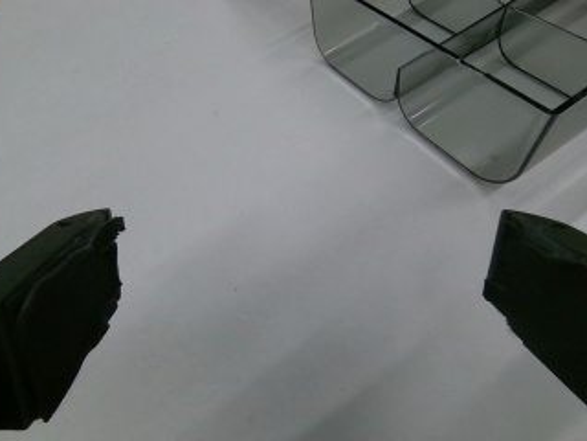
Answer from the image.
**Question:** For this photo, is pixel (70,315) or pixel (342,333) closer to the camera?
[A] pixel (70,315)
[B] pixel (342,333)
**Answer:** A

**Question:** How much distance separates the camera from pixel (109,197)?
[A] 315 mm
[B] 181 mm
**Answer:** B

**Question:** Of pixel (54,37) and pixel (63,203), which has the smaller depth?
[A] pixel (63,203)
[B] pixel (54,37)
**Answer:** A

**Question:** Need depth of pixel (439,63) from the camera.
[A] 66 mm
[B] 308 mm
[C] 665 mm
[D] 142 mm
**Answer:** D

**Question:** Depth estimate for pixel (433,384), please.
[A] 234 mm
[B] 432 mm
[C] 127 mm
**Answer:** C

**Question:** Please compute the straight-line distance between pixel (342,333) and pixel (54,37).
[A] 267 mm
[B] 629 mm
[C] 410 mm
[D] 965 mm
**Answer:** A

